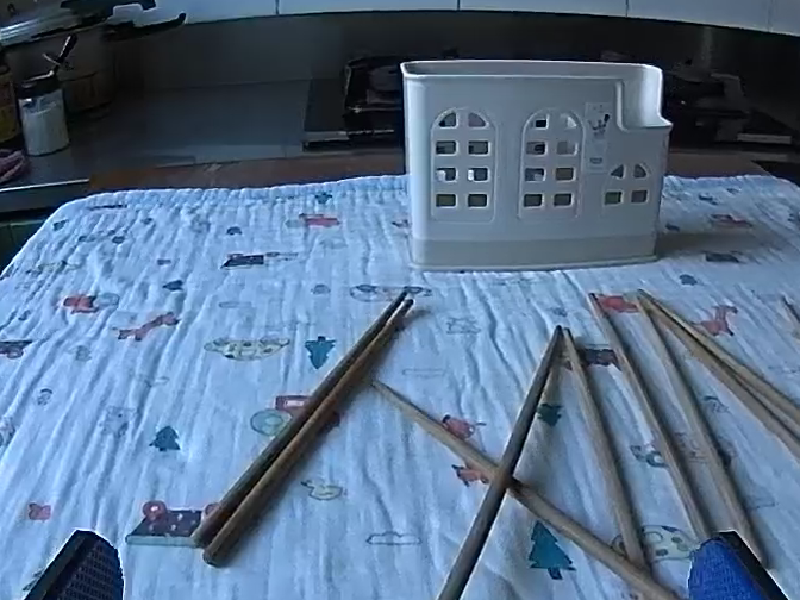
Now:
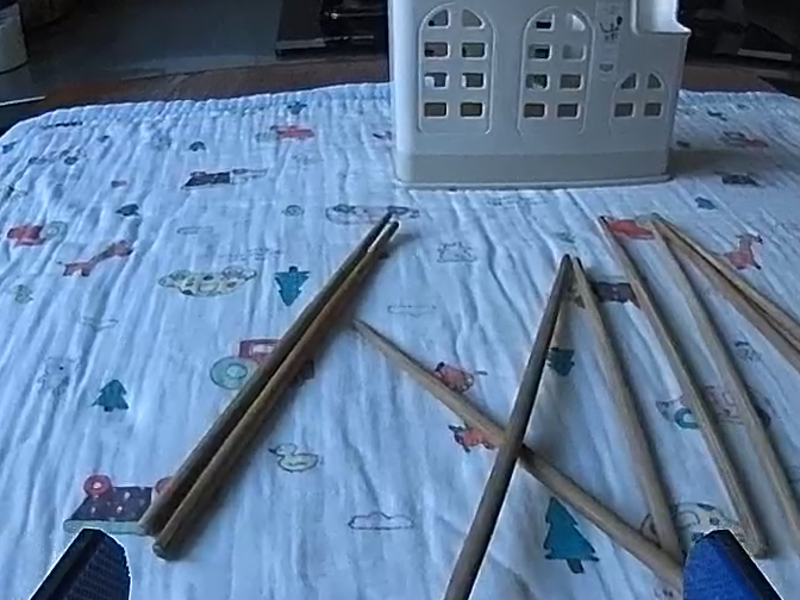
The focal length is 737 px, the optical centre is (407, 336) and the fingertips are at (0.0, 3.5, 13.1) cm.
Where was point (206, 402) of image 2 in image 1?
[247, 445]
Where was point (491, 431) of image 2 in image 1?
[487, 469]
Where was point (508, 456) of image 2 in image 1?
[499, 488]
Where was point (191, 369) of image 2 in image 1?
[234, 419]
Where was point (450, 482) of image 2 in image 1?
[452, 509]
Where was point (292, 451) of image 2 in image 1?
[320, 484]
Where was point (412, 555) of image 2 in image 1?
[419, 564]
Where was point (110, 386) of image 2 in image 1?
[164, 431]
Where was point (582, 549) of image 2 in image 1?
[561, 560]
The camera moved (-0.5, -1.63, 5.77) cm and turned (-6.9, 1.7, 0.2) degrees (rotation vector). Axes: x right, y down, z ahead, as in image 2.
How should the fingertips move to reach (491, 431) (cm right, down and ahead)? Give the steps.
Match in image 1: (487, 469)
Lens distortion: small
Without the rotation = (487, 469) rotated by (6.9, -1.7, -0.2) degrees = (464, 378)
Disparity in y = 378 - 431 = -53 px
Pixels from centre = 378 - 336 = 42 px
Depth = (focal length * move down - pixels from centre * move ahead) / disparity = (737 * (-1.63) - 42 * 5.77) / (-53) = (-1201.31 - 242.34) / (-53) = -1443.65 / (-53) = 27.2 cm
Right of the camera = (x - centre x) * depth / focal length = (491 - 407) * 27.2 / 737 = 3.1 cm
Down from the camera = (y - centre y) * depth / focal length = (431 - 336) * 27.2 / 737 = 3.5 cm
From the fingertips = (right, down, depth) - fingertips = (3.1, 3.5, 27.2) - (0.0, 3.5, 13.1) = (3.1, 0.0, 14.1) cm
Between the fingers? no
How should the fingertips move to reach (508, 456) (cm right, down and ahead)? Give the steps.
Match in image 1: (499, 488)
Lens distortion: small
Without the rotation = (499, 488) rotated by (6.9, -1.7, -0.2) degrees = (476, 397)
Disparity in y = 397 - 456 = -59 px
Pixels from centre = 397 - 336 = 61 px
Depth = (focal length * move down - pixels from centre * move ahead) / disparity = (737 * (-1.63) - 61 * 5.77) / (-59) = (-1201.31 - 351.97) / (-59) = -1553.28 / (-59) = 26.3 cm
Right of the camera: about 3.7 cm
Down from the camera: about 4.4 cm
From the fingertips = (right, down, depth) - fingertips = (3.7, 4.4, 26.3) - (0.0, 3.5, 13.1) = (3.7, 0.9, 13.2) cm
Between the fingers? no
